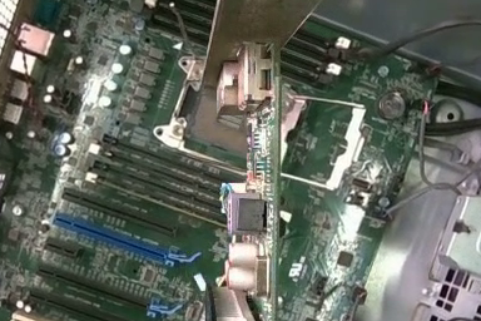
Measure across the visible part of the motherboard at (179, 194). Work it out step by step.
Physical size ≈ 29.4 cm
Edges: (9, 140), (373, 256)
Size in the image = √((373 - 9)² + (256 - 140)²) = 382 px
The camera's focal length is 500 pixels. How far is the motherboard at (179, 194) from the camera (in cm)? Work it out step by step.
Distance = focal length × physical size / size in the image = 500 × 29.4 / 382 = 38.5 cm
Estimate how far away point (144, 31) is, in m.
0.373
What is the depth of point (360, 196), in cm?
37.8
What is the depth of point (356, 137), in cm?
32.9
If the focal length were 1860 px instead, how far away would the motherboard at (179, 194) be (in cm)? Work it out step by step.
Distance = focal length × physical size / size in the image = 1860 × 29.4 / 382 = 143.2 cm
